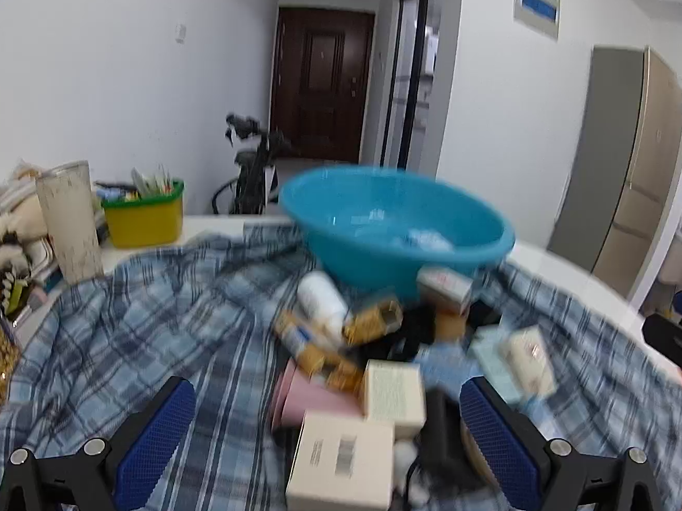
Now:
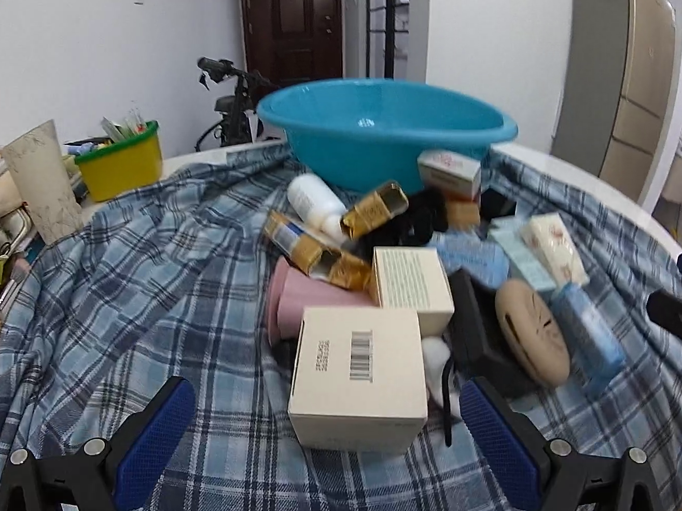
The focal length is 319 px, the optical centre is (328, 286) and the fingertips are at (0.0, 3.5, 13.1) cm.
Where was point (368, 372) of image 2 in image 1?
[349, 469]
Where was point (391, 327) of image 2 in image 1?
[372, 436]
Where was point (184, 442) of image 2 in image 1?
[190, 496]
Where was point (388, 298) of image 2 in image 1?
[373, 407]
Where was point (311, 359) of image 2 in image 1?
[307, 454]
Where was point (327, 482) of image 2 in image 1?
out of view
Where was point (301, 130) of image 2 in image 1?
[315, 231]
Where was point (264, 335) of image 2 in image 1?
[267, 422]
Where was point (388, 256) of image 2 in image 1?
[378, 371]
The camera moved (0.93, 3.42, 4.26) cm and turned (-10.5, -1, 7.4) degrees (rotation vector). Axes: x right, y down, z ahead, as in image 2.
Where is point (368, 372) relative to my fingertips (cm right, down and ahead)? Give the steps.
In image 1: (349, 469)
Lens distortion: too large to triangulate
Depth ≈ 13.4 cm
Right of the camera ≈ 1.7 cm
Down from the camera ≈ 3.8 cm
Offset = (right, down, depth) - fingertips = (1.7, 3.8, 13.4) - (0.0, 3.5, 13.1) = (1.7, 0.3, 0.3) cm
If I closed now, would that point be between the fingertips? yes
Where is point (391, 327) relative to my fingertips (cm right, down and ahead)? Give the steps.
In image 1: (372, 436)
Lens distortion: too large to triangulate
Depth ≈ 15.0 cm
Right of the camera = (x - centre x) · depth / focal length = (391 - 328) · 15.0 / 319 = 3.0 cm
Down from the camera = (y - centre y) · depth / focal length = (327 - 286) · 15.0 / 319 = 1.9 cm
Offset = (right, down, depth) - fingertips = (3.0, 1.9, 15.0) - (0.0, 3.5, 13.1) = (3.0, -1.6, 1.9) cm
If I closed now, would that point be between the fingertips? no
